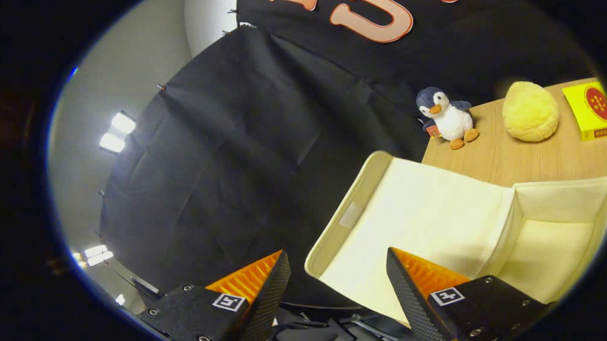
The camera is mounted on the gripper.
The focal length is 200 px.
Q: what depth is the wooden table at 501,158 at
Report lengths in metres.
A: approx. 0.272 m
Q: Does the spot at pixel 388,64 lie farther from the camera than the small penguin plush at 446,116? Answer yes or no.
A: yes
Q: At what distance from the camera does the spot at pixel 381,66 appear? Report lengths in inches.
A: approx. 25.4 in
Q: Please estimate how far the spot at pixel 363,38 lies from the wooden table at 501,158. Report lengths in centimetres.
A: approx. 65.9 cm
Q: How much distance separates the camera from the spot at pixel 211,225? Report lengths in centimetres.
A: approx. 60.6 cm
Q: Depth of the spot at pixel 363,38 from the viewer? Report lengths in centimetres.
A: approx. 55.6 cm
